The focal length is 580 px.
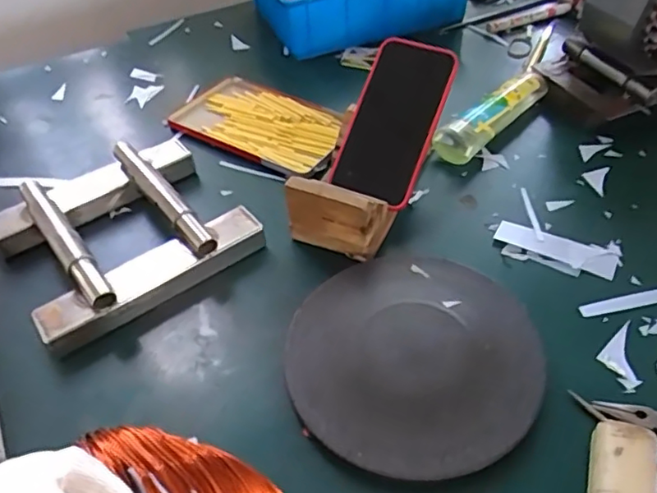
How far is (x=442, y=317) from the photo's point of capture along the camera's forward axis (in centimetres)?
46.8

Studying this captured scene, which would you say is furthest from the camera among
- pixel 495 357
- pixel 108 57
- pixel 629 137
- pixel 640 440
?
pixel 108 57

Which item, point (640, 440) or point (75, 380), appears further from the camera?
point (75, 380)

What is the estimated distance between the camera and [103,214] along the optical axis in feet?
1.95

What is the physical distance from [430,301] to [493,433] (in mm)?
119

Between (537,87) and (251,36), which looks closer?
(537,87)

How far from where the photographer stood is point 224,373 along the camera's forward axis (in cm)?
46.7

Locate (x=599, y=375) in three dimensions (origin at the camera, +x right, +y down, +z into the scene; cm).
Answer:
(21.0, 10.0, 43.6)

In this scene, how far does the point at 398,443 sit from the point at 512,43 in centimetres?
61.0

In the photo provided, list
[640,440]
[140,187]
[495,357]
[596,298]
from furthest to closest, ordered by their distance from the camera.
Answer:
[140,187], [596,298], [495,357], [640,440]

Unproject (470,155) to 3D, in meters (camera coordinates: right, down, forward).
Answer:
(0.152, -0.097, 0.611)

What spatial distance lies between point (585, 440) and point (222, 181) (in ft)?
1.38

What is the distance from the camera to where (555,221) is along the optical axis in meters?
0.56

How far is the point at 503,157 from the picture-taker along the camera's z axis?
624 mm

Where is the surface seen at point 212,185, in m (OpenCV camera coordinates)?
(-0.121, -0.064, 0.623)

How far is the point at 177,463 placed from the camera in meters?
0.28

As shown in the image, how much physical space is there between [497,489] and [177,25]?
726mm

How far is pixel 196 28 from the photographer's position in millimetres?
839

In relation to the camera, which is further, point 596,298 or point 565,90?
point 565,90

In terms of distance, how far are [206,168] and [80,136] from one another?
16.5 centimetres

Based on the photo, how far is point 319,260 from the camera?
1.780 feet

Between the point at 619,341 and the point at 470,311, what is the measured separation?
0.401ft

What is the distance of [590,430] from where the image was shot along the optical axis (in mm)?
402
